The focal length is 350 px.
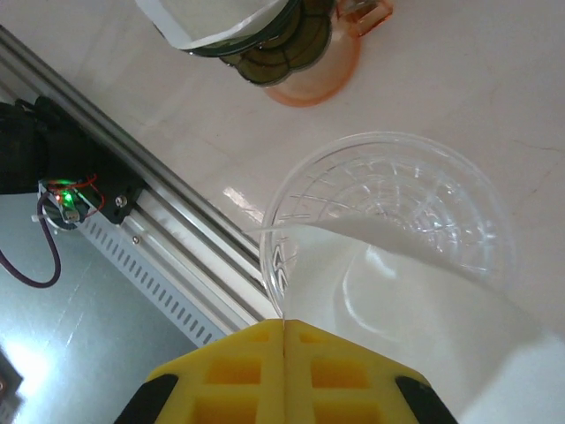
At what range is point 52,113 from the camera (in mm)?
434

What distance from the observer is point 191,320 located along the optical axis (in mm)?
413

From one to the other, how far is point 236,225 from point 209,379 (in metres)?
0.317

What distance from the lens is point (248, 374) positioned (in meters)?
0.072

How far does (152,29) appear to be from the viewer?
39.1cm

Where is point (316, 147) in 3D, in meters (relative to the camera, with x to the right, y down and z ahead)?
(0.035, -0.063, 0.340)

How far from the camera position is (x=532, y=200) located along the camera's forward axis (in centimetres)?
28.2

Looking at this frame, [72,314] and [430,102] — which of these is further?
[72,314]

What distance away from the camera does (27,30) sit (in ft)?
1.508

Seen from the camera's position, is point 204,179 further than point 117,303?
No

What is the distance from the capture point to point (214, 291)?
1.306 feet

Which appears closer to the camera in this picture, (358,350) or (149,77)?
(358,350)

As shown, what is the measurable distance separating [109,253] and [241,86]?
273 mm

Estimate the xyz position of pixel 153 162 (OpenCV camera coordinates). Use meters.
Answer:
(-0.151, -0.059, 0.410)

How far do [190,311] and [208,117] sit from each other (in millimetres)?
226

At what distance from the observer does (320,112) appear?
1.098 ft

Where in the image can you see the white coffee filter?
[424, 318]

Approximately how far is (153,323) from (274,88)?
319 mm
